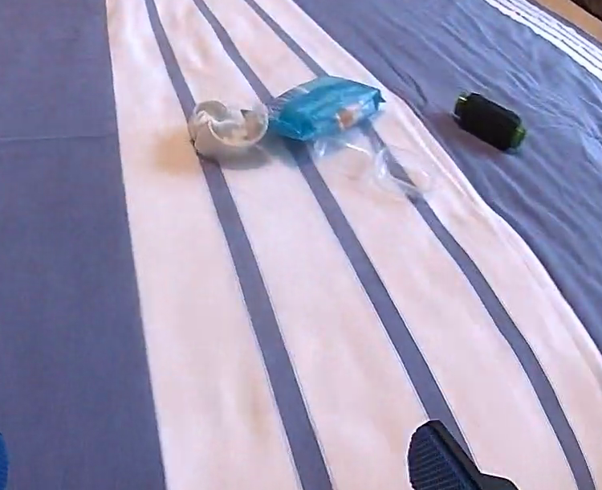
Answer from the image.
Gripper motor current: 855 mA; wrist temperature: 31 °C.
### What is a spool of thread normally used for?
It is normally used for sewing or stitching fabric.

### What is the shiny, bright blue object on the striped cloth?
It is a blue plastic packet.

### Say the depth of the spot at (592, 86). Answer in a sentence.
The image puts the spot at (592, 86) at a depth of 553 millimeters.

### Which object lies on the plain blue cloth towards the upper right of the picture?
A spool of thread

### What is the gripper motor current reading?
The gripper motor current is 855 mA.

